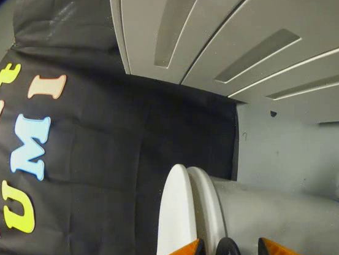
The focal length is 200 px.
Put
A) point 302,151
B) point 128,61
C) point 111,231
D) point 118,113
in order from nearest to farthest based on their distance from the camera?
point 128,61, point 302,151, point 111,231, point 118,113

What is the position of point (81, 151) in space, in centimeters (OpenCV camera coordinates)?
(-49.9, 12.3, 104.0)

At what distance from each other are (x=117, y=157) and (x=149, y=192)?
0.281 m

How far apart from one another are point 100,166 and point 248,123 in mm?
816

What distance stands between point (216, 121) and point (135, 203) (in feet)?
2.442

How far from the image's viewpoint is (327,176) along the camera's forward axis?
0.410m

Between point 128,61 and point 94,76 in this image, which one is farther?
point 94,76

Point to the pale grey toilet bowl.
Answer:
(302, 228)

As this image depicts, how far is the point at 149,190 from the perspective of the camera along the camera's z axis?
1.043 meters

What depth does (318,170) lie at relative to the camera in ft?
1.486

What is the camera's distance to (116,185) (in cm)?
101.9

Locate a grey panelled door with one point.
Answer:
(271, 38)

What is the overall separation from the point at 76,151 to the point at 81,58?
65.2 cm

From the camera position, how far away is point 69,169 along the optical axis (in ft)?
3.279

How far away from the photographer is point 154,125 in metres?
1.156

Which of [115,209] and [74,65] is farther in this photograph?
[74,65]

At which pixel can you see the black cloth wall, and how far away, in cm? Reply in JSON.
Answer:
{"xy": [105, 173], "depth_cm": 102.8}

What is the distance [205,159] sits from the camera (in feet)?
3.798

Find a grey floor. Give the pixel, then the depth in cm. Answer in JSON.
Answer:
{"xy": [320, 149], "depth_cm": 46.4}

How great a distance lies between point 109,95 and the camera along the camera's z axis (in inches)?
45.46

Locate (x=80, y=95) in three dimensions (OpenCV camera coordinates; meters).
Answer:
(-0.548, -0.236, 1.126)
